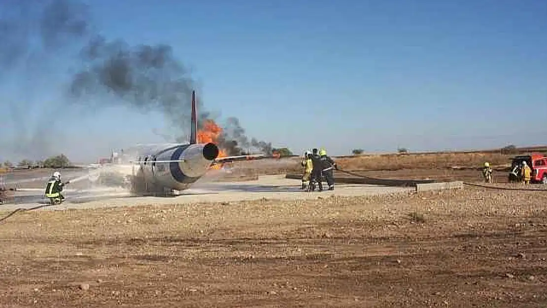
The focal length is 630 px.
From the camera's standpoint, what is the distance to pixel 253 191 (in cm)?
3116

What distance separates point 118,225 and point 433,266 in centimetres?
1003

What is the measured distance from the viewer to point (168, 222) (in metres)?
18.2

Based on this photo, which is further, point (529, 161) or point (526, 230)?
point (529, 161)

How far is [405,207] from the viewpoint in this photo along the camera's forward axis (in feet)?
68.4

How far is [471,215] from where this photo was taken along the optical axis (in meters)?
18.0

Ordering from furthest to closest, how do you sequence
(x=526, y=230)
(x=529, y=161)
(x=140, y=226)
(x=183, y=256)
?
(x=529, y=161)
(x=140, y=226)
(x=526, y=230)
(x=183, y=256)

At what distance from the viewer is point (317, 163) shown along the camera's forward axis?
99.3 feet

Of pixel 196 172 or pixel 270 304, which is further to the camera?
pixel 196 172

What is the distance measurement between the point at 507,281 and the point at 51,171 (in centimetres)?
6350

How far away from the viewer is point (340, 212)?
782 inches

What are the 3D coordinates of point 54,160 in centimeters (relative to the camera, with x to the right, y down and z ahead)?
(-2072, 61, 5988)

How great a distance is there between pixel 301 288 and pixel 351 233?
603 cm

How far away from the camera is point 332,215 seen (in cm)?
1889

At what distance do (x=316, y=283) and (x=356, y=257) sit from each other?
2.38 meters

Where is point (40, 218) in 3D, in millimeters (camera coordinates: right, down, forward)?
(-7405, 2037, 20125)

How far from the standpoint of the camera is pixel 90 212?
2139 centimetres

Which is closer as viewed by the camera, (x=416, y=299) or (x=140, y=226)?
(x=416, y=299)

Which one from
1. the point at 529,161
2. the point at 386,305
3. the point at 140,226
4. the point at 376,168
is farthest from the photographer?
the point at 376,168

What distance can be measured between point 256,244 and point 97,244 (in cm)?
361

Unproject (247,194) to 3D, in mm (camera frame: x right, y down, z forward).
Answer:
(-1159, 1833, 28359)

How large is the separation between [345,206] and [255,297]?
13475 millimetres

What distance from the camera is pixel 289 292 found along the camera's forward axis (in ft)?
29.3
